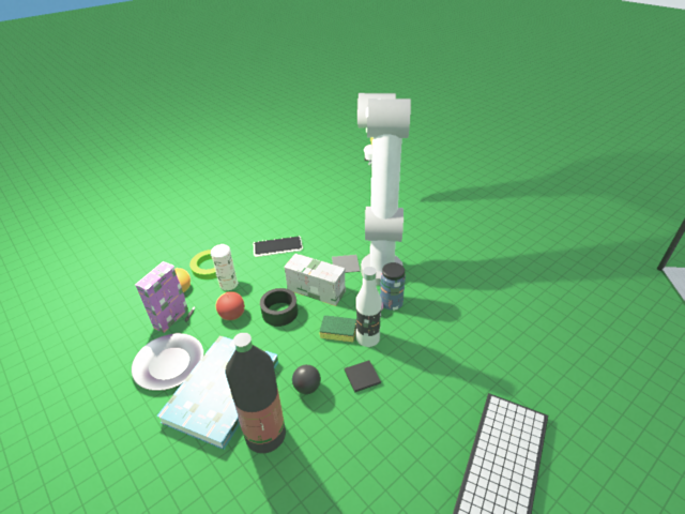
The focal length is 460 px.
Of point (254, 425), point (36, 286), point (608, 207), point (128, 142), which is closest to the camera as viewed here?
point (254, 425)

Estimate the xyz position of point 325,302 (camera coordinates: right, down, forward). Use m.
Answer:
(-0.046, 0.127, 1.285)

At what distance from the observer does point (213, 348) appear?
113.5 centimetres

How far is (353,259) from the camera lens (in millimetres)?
1425

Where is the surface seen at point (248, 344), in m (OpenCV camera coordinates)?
(-0.160, 0.149, 0.785)

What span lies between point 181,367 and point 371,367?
0.465 m

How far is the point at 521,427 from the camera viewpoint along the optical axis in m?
0.973

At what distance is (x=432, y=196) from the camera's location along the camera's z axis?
169.7cm

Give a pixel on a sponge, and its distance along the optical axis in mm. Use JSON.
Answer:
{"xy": [338, 328], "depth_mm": 1178}

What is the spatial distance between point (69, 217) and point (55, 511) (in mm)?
1074

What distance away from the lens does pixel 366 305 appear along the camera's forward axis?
1.075m

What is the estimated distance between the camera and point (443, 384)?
1074mm

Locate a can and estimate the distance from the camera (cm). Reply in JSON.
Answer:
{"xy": [224, 267], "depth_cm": 127.3}

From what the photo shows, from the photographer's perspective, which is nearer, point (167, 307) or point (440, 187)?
point (167, 307)

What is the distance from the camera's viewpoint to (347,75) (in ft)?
8.965

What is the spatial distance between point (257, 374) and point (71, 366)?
62.0cm

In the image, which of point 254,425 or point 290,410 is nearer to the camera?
point 254,425

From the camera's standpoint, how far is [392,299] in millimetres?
1228

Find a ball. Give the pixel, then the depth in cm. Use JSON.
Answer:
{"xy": [306, 379], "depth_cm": 102.2}

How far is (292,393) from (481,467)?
431mm
